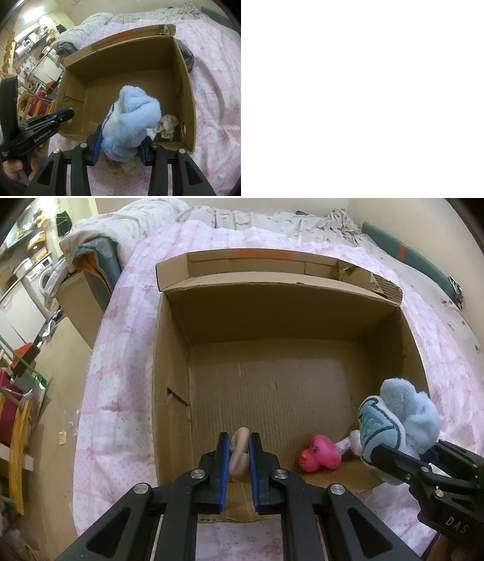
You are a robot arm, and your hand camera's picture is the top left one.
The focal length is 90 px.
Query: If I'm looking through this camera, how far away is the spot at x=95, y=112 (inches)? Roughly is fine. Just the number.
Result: 10
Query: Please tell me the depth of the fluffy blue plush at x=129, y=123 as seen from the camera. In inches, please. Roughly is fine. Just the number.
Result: 3
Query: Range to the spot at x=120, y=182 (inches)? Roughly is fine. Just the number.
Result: 6
